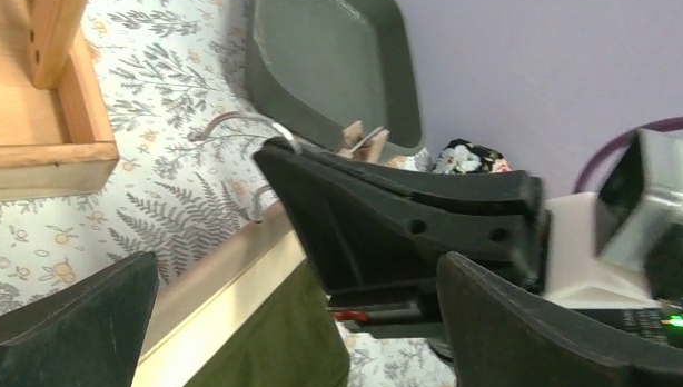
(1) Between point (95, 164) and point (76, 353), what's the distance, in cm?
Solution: 27.4
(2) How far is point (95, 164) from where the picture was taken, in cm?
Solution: 33.2
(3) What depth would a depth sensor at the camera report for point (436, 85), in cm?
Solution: 79.7
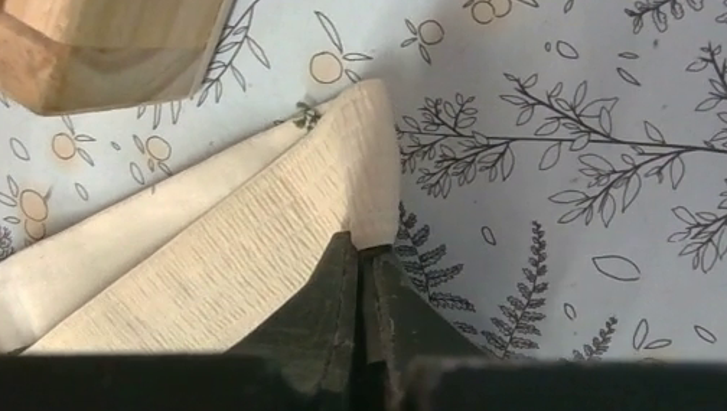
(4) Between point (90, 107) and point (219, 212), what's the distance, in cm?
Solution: 4.7
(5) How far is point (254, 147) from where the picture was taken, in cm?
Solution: 16.3
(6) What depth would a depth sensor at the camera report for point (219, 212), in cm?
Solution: 16.6
